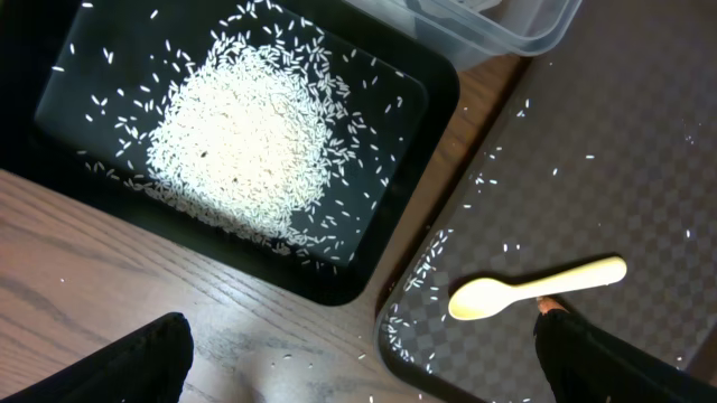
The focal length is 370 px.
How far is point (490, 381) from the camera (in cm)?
31.3
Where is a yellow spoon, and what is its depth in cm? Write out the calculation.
Pixel: (482, 298)
Opposite edges: (448, 307), (623, 259)
Size in the image = √((623 − 448)² + (307 − 259)²) = 181 px
Real size ≈ 15.3 cm
Depth = focal length × real size ÷ size in the image = 370 × 15.3 ÷ 181 = 31.3 cm
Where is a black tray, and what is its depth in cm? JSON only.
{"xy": [38, 156], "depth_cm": 24.8}
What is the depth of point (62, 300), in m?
0.271
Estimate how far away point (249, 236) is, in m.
0.276
